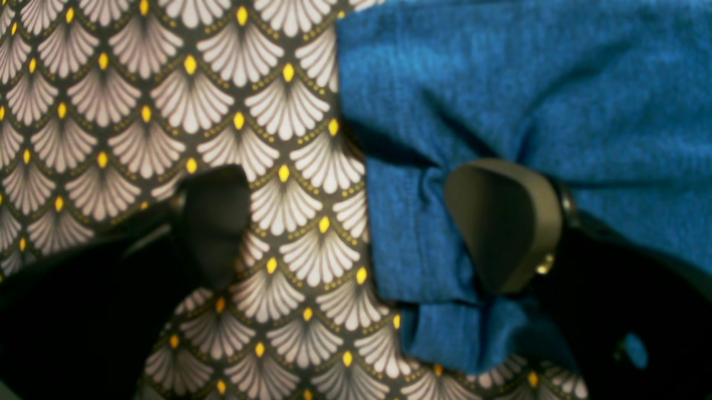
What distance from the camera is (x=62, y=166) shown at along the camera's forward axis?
13.0 cm

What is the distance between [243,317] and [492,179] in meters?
0.115

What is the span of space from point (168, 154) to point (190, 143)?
0.036 feet

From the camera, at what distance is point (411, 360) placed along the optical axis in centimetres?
12.6

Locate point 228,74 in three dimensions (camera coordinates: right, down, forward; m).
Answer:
(-0.053, -0.051, 0.119)

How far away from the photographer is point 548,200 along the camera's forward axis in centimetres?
6.5

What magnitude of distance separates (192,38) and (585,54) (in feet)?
0.471

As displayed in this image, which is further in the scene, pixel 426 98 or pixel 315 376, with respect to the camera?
pixel 315 376

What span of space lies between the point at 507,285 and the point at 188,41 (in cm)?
14.2

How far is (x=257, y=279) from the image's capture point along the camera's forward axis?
0.129 m

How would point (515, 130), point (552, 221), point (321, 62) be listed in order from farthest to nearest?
1. point (321, 62)
2. point (515, 130)
3. point (552, 221)

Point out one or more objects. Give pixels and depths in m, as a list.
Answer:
- blue cloth [528,83]: 0.101 m

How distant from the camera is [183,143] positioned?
0.124 metres

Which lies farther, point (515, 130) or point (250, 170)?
point (250, 170)

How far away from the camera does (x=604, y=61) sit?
0.101 m

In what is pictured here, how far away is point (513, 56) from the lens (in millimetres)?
102

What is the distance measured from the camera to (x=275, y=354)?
13.2 cm

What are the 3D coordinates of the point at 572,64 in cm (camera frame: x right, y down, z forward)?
(7.0, -4.6, 10.0)
